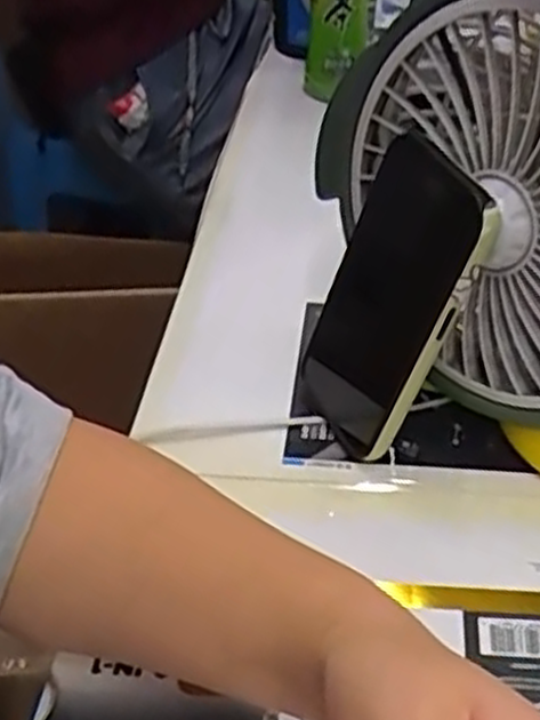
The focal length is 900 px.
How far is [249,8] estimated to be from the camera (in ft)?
4.370

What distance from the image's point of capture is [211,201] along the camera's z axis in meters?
0.727

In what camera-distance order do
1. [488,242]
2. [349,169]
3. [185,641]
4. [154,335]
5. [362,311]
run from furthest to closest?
[154,335] > [362,311] > [349,169] > [488,242] > [185,641]

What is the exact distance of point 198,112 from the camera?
1247 millimetres

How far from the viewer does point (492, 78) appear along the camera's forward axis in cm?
39.9

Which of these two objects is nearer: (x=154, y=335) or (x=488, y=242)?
(x=488, y=242)

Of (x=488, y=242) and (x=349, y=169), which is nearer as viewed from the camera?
(x=488, y=242)

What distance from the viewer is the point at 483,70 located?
401 millimetres

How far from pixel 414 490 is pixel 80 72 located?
3.344 ft

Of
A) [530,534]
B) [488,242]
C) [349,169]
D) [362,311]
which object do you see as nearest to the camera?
[488,242]

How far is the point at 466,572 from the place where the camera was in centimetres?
40.9

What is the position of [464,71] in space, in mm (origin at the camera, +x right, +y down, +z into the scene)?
(87, -126, 408)

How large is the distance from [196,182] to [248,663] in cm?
101.6

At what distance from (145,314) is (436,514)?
17.12 inches

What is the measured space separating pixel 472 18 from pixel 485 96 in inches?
1.26

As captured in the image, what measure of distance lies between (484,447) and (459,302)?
4.07 inches

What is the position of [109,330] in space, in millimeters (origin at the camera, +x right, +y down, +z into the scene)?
(-142, -23, 830)

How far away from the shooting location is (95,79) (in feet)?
4.188

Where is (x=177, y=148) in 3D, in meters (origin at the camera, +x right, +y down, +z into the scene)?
(-0.117, -0.272, 1.231)

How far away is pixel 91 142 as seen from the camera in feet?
4.344

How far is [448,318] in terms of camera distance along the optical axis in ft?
1.310

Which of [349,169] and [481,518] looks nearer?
[481,518]

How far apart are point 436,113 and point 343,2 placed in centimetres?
38.9
